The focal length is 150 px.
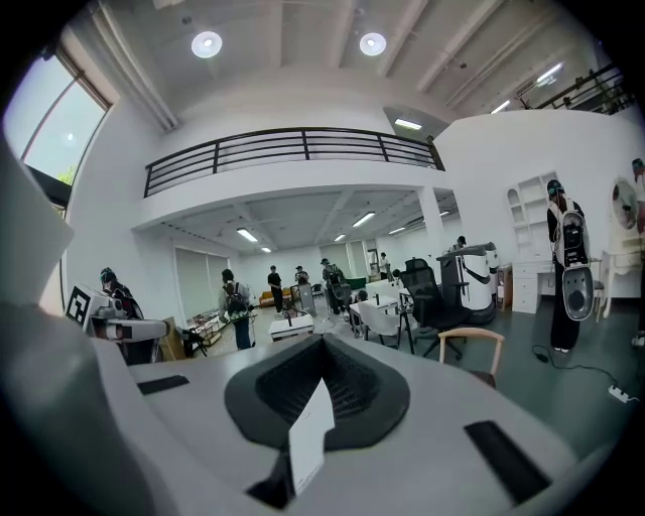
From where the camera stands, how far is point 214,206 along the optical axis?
6.269 ft

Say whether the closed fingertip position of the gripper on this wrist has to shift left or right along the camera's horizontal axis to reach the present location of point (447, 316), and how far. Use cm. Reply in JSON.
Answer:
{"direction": "right", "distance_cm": 131.1}

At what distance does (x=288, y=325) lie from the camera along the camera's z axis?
6.728ft

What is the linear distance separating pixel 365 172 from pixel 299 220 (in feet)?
7.68

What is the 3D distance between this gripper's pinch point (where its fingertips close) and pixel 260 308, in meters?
7.29

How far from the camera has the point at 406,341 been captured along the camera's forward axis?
5.860ft

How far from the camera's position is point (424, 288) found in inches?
67.05

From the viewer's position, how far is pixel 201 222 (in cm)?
276.2

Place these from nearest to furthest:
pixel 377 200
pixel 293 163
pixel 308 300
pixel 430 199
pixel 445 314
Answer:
1. pixel 445 314
2. pixel 293 163
3. pixel 430 199
4. pixel 377 200
5. pixel 308 300

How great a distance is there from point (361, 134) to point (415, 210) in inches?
126.62

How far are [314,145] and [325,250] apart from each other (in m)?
3.91

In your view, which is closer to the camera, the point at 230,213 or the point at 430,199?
the point at 430,199

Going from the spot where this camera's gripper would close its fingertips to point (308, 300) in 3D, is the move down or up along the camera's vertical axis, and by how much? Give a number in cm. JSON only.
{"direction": "down", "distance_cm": 116.8}

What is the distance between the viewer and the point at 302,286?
4497 mm

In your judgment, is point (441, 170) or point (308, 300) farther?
point (308, 300)

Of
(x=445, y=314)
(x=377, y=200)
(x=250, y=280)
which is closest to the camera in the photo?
(x=445, y=314)

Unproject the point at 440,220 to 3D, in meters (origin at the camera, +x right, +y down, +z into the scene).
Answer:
(2.216, -0.753, 2.406)

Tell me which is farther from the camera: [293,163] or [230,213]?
[230,213]

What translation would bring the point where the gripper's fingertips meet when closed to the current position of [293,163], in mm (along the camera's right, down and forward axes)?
(-417, -1451, 1869)

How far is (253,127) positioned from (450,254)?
13.109 ft

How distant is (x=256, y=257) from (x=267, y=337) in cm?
322.8

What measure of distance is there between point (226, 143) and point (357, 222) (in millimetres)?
3775

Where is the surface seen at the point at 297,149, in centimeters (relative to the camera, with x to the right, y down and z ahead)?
(-42.5, -186.1, 222.1)

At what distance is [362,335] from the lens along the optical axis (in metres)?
2.00

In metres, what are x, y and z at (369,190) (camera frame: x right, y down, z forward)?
(0.966, -1.446, 2.953)

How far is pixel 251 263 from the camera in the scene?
18.505 feet

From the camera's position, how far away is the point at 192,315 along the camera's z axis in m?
3.03
